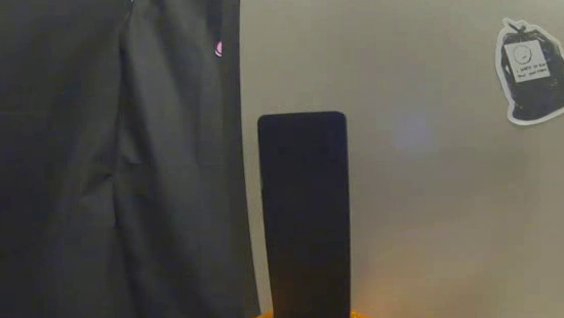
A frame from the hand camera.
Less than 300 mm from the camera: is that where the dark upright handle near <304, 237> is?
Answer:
Yes.
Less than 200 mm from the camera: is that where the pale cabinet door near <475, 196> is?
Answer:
Yes.
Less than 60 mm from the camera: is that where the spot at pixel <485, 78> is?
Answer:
No.
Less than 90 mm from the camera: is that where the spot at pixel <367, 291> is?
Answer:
No.
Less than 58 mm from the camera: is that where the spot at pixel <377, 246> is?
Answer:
No.
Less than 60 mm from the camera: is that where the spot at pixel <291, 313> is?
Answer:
No.
